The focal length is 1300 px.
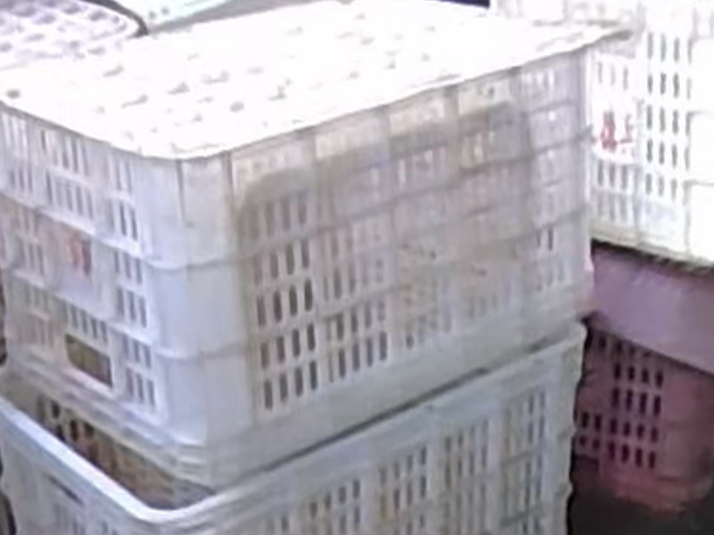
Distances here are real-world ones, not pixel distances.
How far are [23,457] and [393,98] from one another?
49.0 cm

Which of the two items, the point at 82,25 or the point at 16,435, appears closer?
the point at 16,435

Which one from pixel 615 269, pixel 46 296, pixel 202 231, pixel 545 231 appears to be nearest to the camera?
pixel 202 231

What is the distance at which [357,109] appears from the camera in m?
1.11

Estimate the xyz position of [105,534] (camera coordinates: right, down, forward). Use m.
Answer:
(-0.224, 0.237, 1.143)

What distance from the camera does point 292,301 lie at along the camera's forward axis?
1112 millimetres

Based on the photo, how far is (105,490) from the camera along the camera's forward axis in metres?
1.09

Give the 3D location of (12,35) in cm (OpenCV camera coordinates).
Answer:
(-37.2, -24.9, 143.2)

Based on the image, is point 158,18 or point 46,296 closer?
point 46,296

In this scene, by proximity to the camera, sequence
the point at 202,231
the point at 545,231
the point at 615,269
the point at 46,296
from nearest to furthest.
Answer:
the point at 202,231 → the point at 46,296 → the point at 545,231 → the point at 615,269

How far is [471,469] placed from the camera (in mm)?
1288

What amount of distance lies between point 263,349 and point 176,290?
9.4 centimetres

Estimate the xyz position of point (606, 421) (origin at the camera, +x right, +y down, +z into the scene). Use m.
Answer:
(0.298, 0.184, 1.545)

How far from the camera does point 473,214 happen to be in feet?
4.13

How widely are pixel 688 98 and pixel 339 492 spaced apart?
0.61 m

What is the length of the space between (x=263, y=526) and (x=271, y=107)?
1.175 feet

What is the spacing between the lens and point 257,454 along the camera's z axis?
3.660 ft

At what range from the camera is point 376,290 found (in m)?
1.17

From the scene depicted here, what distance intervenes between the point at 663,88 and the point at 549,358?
1.162ft

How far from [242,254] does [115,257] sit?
13.1 cm

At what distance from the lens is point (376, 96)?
3.705 ft

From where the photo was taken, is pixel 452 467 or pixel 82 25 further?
pixel 82 25

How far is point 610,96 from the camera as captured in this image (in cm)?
146.6
